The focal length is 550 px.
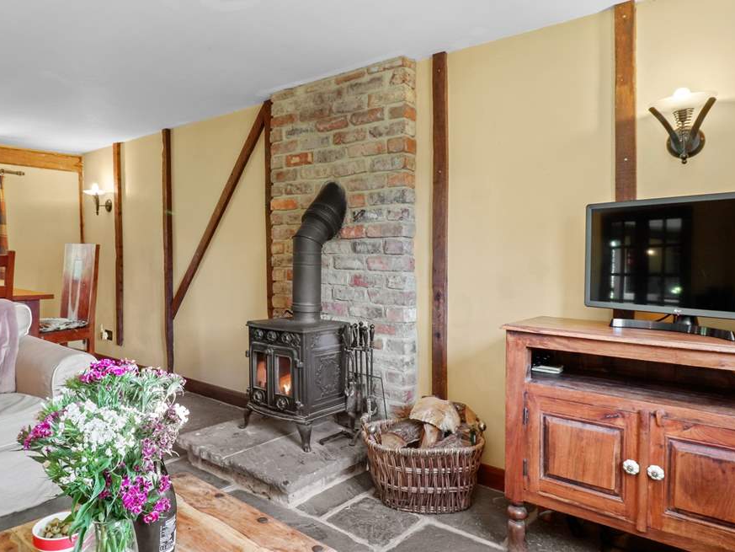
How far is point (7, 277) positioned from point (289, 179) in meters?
1.93

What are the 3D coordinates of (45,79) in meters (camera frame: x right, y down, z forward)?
(-1.99, -1.21, 3.24)

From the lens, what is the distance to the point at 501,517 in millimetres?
2510

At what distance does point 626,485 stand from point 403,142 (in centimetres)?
190

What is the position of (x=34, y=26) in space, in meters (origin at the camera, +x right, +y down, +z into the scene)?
(-1.59, -1.19, 2.49)

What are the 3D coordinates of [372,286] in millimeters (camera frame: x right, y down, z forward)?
(23, 57, 3135)

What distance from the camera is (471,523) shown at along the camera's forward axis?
2432mm

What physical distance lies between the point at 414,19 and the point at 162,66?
4.89 feet

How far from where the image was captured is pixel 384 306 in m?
3.09

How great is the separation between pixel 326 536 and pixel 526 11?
243 cm

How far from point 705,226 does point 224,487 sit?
2.38m

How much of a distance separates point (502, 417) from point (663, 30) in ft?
6.14

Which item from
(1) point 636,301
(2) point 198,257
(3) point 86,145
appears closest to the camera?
(1) point 636,301

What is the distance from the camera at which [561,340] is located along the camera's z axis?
7.00 feet

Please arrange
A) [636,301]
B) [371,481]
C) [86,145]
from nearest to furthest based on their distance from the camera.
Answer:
[636,301], [371,481], [86,145]

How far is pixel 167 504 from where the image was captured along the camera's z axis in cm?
117

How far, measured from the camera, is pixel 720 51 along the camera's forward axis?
2.29 metres

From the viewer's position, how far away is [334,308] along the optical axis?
10.8ft

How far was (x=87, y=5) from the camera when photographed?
2.30 meters

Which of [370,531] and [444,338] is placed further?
[444,338]

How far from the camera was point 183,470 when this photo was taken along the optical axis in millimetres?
2892

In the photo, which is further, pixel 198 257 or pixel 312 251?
pixel 198 257

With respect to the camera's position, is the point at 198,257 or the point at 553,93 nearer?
the point at 553,93
